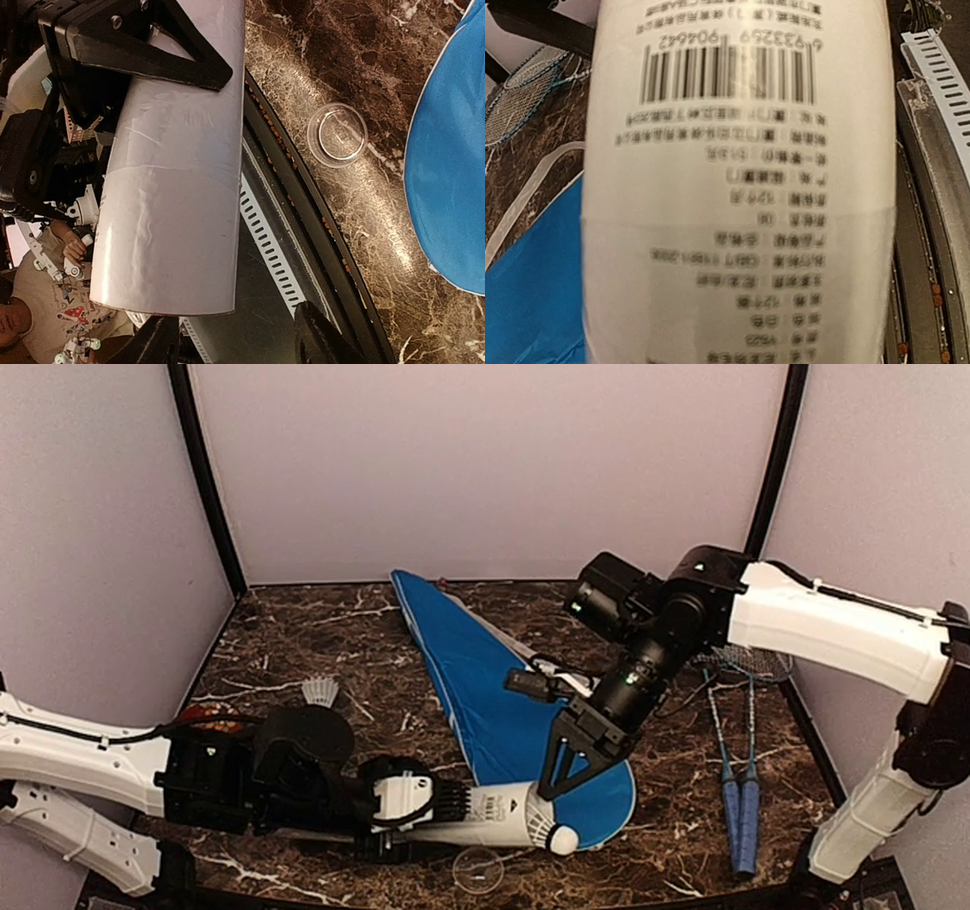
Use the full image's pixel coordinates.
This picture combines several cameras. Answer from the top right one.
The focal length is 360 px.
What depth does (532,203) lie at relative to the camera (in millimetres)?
423

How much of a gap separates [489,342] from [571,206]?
181mm

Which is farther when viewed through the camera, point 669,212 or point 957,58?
point 957,58

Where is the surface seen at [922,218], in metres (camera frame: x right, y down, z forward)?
(0.148, 0.026, 0.246)

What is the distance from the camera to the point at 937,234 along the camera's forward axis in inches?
9.15

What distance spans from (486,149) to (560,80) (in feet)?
0.635

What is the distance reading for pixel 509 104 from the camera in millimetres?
604

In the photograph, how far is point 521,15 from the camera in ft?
0.410

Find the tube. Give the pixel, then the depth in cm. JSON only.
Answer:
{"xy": [740, 206], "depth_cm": 4.1}

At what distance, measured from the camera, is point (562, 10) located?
65.0 cm

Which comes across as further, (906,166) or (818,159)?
(906,166)

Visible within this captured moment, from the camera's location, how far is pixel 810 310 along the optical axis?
1.67 inches

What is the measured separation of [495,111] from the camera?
0.623m

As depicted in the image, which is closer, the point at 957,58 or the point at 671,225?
the point at 671,225

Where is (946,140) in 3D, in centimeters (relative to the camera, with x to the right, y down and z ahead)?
(18.2, -3.6, 26.3)

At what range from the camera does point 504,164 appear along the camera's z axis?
50.4 centimetres

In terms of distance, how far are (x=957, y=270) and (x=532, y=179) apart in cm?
48.2

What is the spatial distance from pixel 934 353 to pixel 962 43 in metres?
0.298
